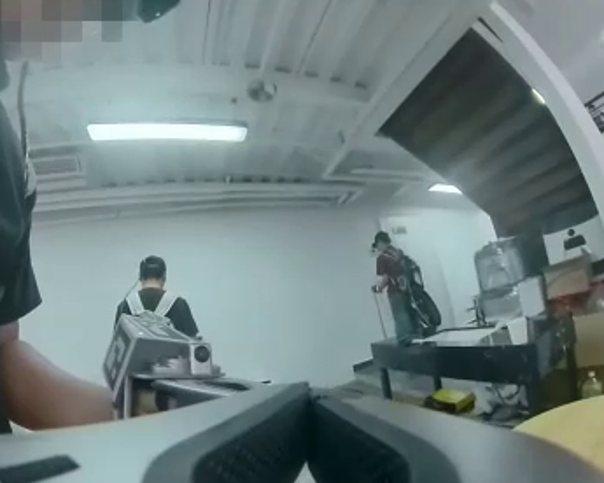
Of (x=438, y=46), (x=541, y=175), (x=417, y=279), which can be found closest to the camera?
(x=438, y=46)

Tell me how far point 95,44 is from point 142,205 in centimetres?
174.1

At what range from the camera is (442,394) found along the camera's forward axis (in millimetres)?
1438

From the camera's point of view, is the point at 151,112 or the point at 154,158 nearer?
the point at 151,112

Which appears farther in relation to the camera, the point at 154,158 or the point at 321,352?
the point at 321,352

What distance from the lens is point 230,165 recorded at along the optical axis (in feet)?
9.525

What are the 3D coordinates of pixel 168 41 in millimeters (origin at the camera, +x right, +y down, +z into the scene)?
(-864, -1303, 1381)

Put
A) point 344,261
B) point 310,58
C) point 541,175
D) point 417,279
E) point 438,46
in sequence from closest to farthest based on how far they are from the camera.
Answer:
point 438,46
point 310,58
point 541,175
point 417,279
point 344,261

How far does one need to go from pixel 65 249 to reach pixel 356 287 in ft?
11.476

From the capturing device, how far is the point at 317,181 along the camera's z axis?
10.736ft

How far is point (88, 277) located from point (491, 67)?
4163mm

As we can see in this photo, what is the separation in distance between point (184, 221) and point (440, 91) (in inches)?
114.72

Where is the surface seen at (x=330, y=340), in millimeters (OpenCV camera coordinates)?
(336, 1196, 3051)

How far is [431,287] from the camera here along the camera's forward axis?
3.860 meters

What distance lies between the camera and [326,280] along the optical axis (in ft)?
10.804

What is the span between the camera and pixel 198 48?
1.498 m

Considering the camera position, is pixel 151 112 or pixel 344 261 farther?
pixel 344 261

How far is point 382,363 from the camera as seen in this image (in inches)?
57.17

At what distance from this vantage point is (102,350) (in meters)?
2.165

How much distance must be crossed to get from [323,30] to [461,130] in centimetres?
154.6

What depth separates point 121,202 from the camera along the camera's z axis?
94.12 inches

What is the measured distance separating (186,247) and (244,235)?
682 mm

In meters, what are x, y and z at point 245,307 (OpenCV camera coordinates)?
(-0.624, 0.727, 2.846)
